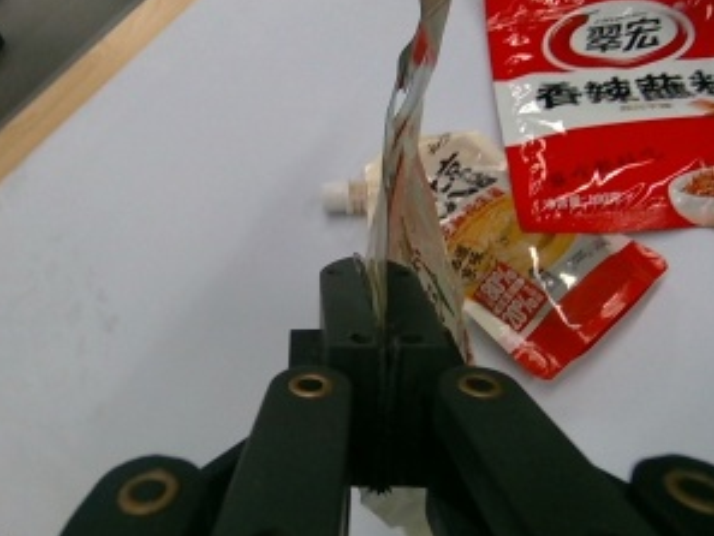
Operator: Is pixel (619, 159) located more distant from the camera compared to pixel (164, 243)? (Y/N)
Robot: N.
Operator: What is the range offset of pixel (32, 284) behind pixel (650, 426)? A rough figure will do. Tell me briefly.
Robot: It's 9cm deeper.
Operator: Camera distance of pixel (349, 316)? A rough figure will do. Tell me briefly.
Robot: I'd say 9cm.
Operator: Depth to pixel (102, 229), please. A rough figure will do. Tell me briefly.
Robot: I'd estimate 35cm.
Operator: Please report the distance between the lens and pixel (159, 193). A rough figure will do. Tell me briefly.
Robot: The depth is 36cm.
Operator: Give an estimate of the distance between pixel (164, 243) and pixel (102, 229). A rough figure will do. Tell me briefly.
Robot: Around 5cm.
Operator: How far is pixel (159, 193) located from pixel (619, 159)? A rough figure will do. Tell me briefly.
Robot: I'd say 28cm.
